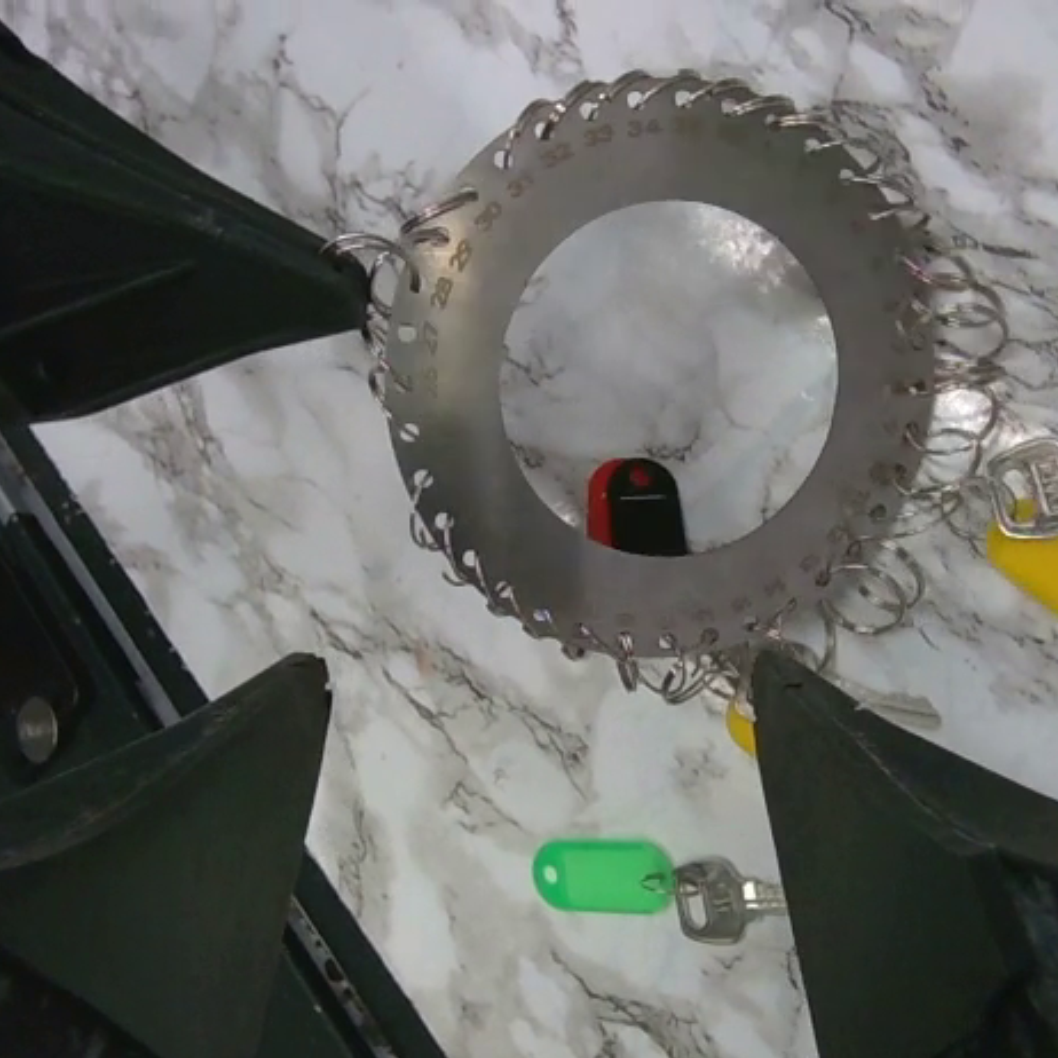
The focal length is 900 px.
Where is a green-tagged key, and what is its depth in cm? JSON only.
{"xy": [582, 875], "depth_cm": 28.0}
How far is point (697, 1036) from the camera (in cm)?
26.3
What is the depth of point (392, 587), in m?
0.323
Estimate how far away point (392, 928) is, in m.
0.319
